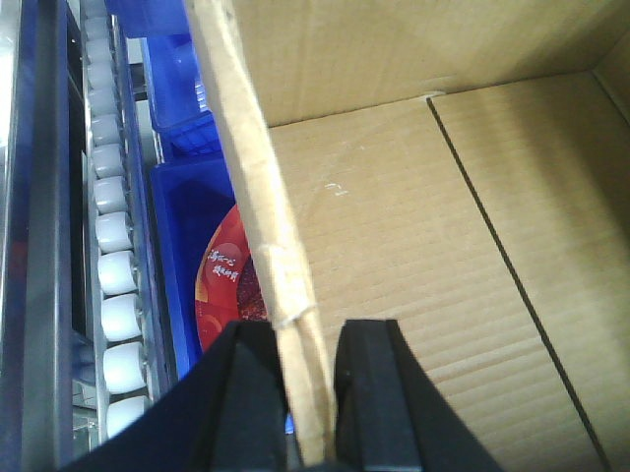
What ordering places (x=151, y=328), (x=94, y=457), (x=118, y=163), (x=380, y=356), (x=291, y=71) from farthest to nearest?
(x=118, y=163) > (x=151, y=328) > (x=291, y=71) > (x=380, y=356) > (x=94, y=457)

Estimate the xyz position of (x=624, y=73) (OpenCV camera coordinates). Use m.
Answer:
(0.235, -0.104, 0.356)

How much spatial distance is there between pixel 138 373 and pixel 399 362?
0.272 metres

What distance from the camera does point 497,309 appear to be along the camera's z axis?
295 mm

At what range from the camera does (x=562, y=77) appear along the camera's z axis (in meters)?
0.368

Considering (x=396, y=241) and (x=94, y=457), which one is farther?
(x=396, y=241)

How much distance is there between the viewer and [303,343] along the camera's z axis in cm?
8.9

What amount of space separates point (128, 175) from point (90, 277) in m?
0.095

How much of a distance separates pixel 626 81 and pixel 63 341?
0.447 metres

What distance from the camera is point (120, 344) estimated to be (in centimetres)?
33.6

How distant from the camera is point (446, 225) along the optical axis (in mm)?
312

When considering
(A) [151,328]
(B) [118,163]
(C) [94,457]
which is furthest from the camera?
(B) [118,163]

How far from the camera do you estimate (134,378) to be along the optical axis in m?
0.321

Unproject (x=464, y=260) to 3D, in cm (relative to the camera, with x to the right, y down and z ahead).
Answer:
(10.1, 2.8, 30.4)

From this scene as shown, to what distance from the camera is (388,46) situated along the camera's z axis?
28.5 centimetres

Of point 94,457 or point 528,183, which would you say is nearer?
point 94,457

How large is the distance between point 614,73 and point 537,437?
0.862 feet

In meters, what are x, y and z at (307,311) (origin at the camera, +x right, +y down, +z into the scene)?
(0.001, 0.018, 0.090)

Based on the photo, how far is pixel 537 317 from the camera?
11.67 inches

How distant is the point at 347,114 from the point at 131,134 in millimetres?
214

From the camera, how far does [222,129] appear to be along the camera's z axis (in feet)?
0.335

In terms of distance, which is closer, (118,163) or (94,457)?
(94,457)
